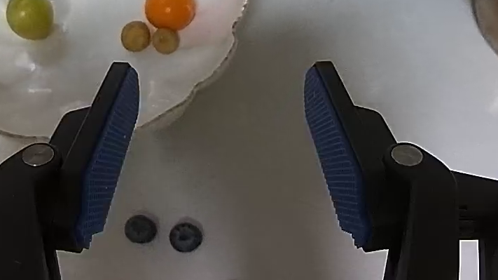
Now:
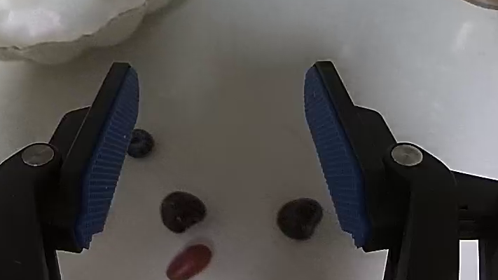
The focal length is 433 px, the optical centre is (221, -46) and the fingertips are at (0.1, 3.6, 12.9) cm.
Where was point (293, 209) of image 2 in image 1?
out of view
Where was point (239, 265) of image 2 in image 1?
out of view
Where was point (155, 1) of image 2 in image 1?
[202, 80]
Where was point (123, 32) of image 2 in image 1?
[165, 108]
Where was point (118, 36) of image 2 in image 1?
[159, 111]
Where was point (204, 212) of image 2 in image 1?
out of view
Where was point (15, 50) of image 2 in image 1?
[40, 131]
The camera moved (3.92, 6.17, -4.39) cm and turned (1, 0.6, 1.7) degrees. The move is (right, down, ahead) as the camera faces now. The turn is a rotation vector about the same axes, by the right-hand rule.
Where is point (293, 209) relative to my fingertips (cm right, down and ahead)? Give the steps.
Same point in image 1: out of view, so can't triangulate
Estimated depth ≈ 23.5 cm
Right of the camera ≈ 4.6 cm
Down from the camera ≈ 15.9 cm
From the fingertips = (right, down, depth) - fingertips = (4.6, 15.9, 23.5) - (0.1, 3.6, 12.9) = (4.5, 12.3, 10.6) cm
Between the fingers? no
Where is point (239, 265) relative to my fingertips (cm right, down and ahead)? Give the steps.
Same point in image 1: out of view, so can't triangulate
Estimated depth ≈ 22.5 cm
Right of the camera ≈ 1.2 cm
Down from the camera ≈ 19.9 cm
From the fingertips = (right, down, depth) - fingertips = (1.2, 19.9, 22.5) - (0.1, 3.6, 12.9) = (1.1, 16.3, 9.6) cm
Between the fingers? no
